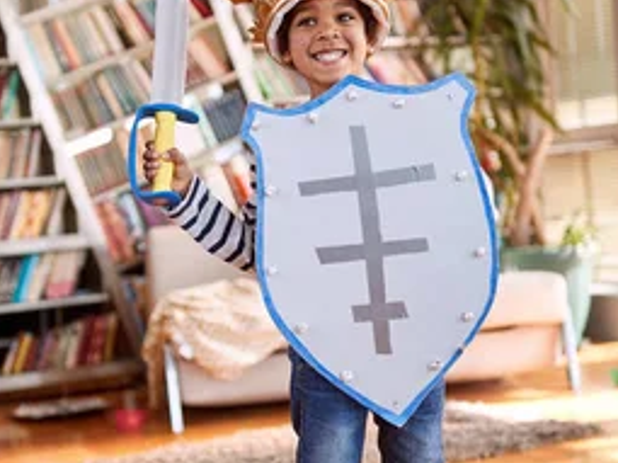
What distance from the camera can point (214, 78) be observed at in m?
5.72

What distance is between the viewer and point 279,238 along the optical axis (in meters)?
1.96

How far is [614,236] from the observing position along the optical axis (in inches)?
242

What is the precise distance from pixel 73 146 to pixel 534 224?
1.80 metres

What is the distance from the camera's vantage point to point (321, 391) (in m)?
1.95

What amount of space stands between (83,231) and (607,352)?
6.59 ft

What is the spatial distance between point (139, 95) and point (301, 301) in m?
3.76

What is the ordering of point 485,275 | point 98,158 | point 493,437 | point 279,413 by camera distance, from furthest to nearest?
point 98,158, point 279,413, point 493,437, point 485,275

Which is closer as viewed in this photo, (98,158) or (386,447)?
(386,447)

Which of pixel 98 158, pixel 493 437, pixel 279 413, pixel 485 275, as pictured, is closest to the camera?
pixel 485 275

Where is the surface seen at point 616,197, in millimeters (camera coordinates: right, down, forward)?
(1261, -138, 6104)

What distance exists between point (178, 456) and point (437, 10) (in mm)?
2855

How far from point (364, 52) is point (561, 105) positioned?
4476 millimetres

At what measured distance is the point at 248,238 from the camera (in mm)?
2058

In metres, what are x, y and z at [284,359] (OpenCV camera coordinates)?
(-0.08, 0.40, 4.59)

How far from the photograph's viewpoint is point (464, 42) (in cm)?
615

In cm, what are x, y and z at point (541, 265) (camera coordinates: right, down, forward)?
(87, 13, 557)

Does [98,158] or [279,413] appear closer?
[279,413]

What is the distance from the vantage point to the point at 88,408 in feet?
16.1

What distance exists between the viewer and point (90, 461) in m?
3.96

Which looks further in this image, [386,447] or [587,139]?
[587,139]

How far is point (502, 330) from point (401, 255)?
2907mm

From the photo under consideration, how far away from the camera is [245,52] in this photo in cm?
575
